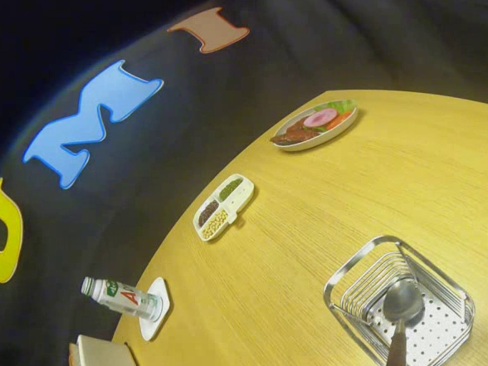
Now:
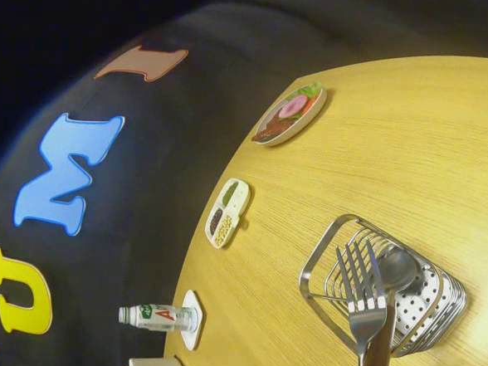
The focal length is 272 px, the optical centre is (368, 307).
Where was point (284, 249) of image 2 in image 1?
[280, 256]
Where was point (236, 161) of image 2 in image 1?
[244, 158]
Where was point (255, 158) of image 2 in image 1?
[266, 160]
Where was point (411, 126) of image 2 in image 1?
[436, 167]
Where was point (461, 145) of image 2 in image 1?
[480, 195]
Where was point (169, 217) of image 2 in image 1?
[161, 198]
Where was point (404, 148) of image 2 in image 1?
[426, 185]
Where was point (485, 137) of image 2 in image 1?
out of view
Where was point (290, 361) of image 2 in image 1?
out of view
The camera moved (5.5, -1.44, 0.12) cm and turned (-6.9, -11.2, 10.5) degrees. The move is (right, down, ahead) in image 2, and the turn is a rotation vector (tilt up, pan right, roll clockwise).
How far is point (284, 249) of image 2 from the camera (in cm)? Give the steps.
In image 1: (280, 256)
Lens distortion: too large to triangulate
Estimated depth ~ 39.7 cm
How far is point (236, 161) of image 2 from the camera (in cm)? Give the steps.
In image 1: (244, 158)
Lens distortion: too large to triangulate
Estimated depth ~ 58.8 cm
